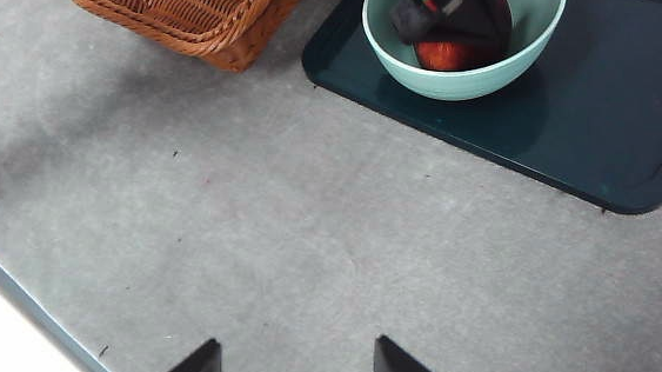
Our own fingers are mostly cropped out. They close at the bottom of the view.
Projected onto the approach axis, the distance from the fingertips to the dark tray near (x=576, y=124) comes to 22.8 cm.
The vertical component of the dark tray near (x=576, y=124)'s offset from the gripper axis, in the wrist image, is 1.2 cm up.
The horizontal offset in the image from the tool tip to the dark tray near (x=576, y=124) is 17.5 cm right.
